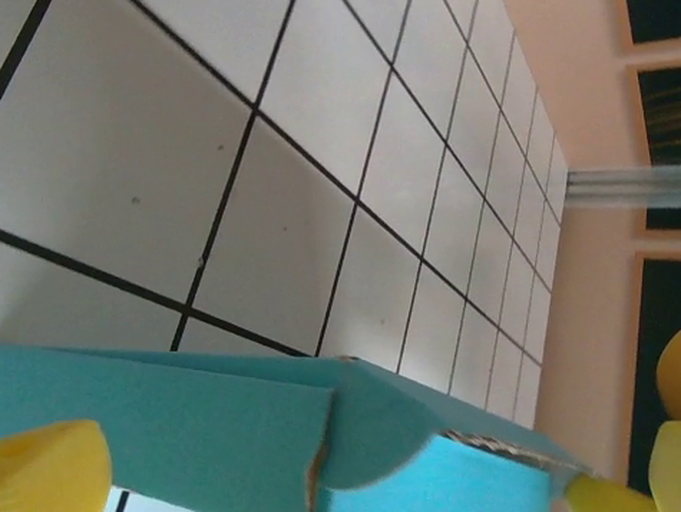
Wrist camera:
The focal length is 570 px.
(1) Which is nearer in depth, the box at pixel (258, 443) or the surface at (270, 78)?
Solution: the box at pixel (258, 443)
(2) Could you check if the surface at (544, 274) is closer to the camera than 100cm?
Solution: yes
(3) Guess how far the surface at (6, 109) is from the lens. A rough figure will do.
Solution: 18cm
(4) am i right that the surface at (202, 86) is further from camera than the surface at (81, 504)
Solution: yes
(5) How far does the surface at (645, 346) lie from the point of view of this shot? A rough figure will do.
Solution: 72cm
